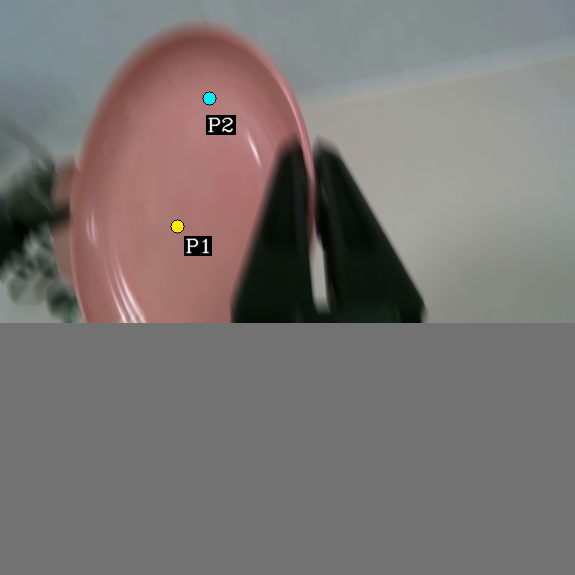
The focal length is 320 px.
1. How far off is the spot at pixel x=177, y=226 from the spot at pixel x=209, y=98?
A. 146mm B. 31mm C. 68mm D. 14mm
C.
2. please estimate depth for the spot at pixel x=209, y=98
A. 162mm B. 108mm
A.
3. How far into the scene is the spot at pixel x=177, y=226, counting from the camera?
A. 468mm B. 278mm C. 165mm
C.
